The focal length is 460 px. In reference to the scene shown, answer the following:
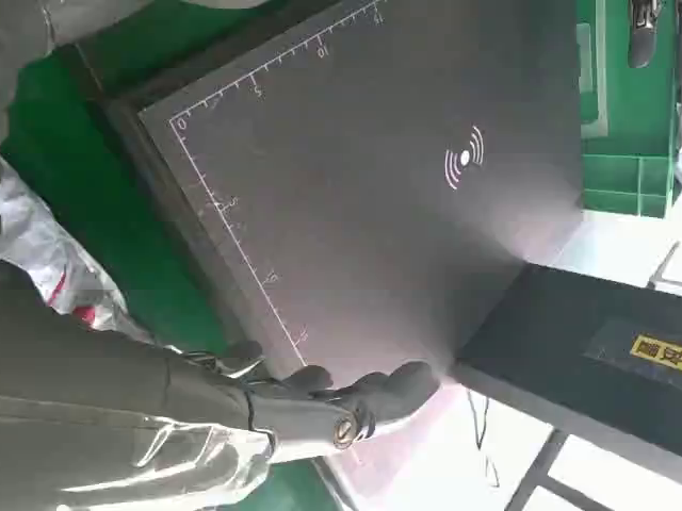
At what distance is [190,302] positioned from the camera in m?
0.262

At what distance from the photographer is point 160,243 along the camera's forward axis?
0.784ft

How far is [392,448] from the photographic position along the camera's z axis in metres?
0.421

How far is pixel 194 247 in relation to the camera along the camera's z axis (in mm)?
225

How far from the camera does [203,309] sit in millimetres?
269
